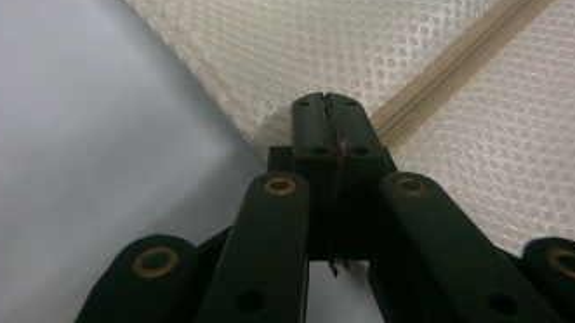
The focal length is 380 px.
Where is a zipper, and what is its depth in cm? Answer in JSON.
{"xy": [475, 51], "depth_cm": 12.8}
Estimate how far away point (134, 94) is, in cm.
11.5
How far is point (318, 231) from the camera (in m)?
0.08
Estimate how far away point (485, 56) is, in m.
0.13
